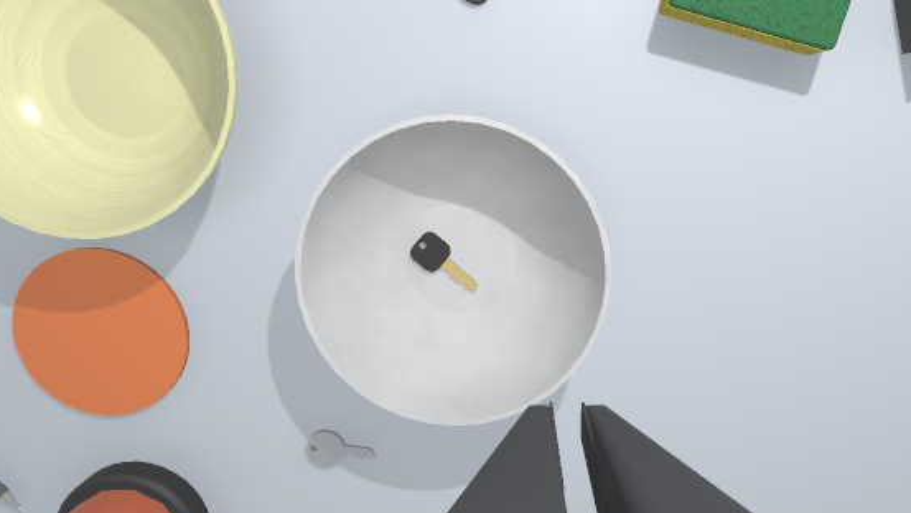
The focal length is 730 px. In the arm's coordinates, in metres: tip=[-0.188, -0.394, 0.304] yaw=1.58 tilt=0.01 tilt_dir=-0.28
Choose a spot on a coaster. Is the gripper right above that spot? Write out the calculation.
Coaster: pixel (101, 330)
Where the gripper would land: (534, 227)
Error right in the picture ≈ -0.259 m
Error up in the picture ≈ -0.063 m
Picture right, in the arm's axes = (cos(yaw), sin(yaw)) = (cos(1.58), sin(1.58)) = (-0.009, 1.000)
Picture up, in the arm's axes = (-sin(yaw), cos(yaw)) = (-1.000, -0.009)
Move = error right × picture right + error up × picture up = -0.259 × (-0.009, 1.000) + (-0.063) × (-1.000, -0.009) = (0.065, -0.258) m
New position = tip + move = (-0.188, -0.394) + (0.065, -0.258) = (-0.123, -0.652) m
Length of the move = √(0.065² + (-0.258)²) = 0.266 m
Lined up (within 0.02 m)? 0.266 ≥ 0.02, so no
